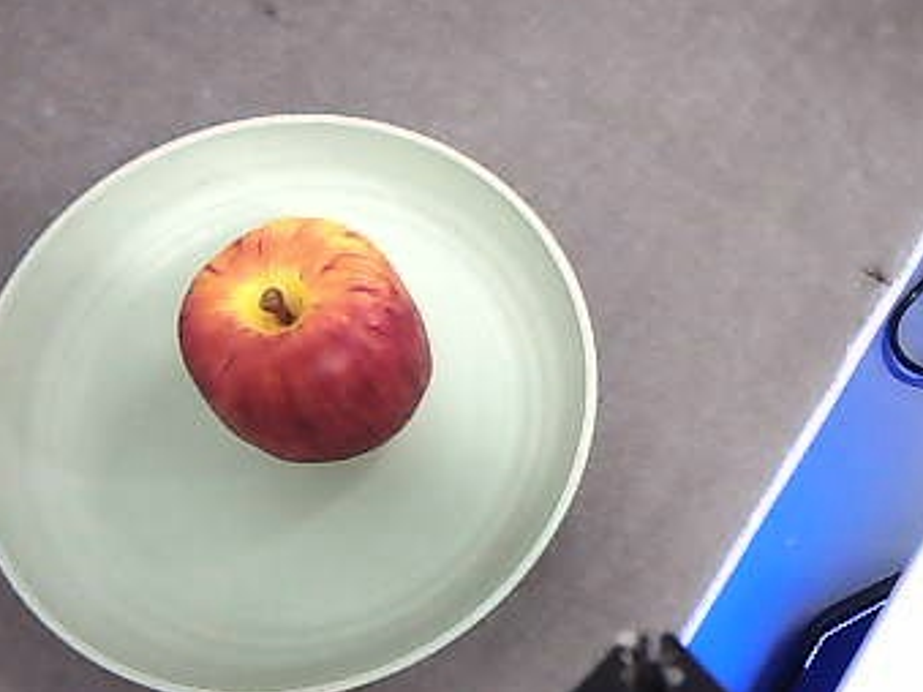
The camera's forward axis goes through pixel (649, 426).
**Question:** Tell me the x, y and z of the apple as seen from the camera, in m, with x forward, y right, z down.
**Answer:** [0.355, -0.098, -0.024]

